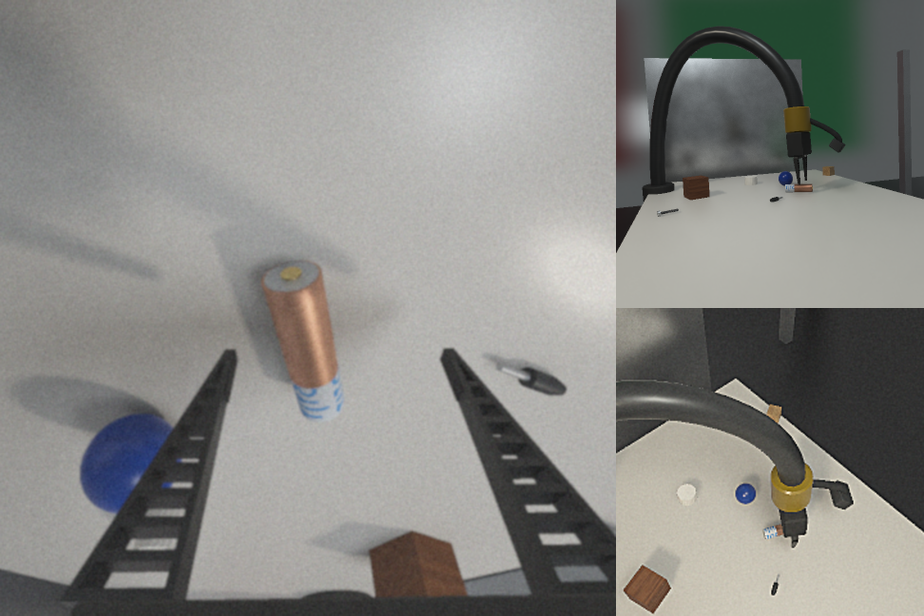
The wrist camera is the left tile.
Question: What is the distance that the fingertips are from the plug?
(1) 10.2 cm
(2) 5.2 cm
Answer: 1

Question: How much do the fingers need to go left or right to get in line with the battery?
Answer: 1.1 cm left.

Question: Along the line the hand is pointing, how far ahead of the fingertips does the battery lie?
Answer: 0.6 cm.

